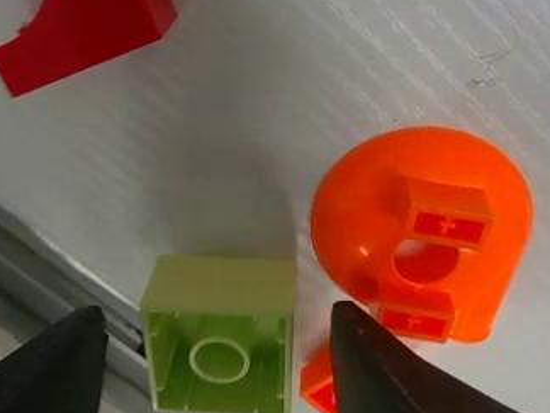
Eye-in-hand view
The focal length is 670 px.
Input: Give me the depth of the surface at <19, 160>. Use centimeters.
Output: 15 cm
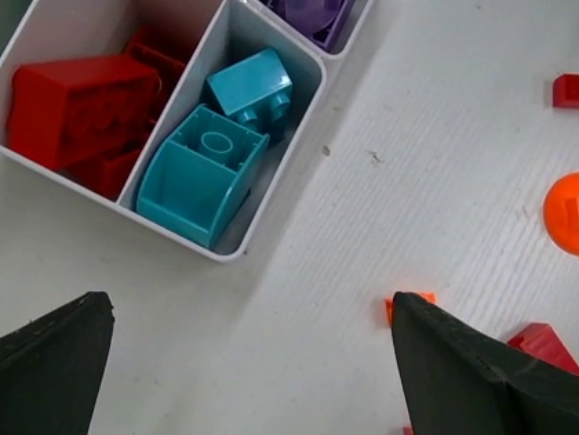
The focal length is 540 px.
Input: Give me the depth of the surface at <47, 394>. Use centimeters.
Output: 10 cm
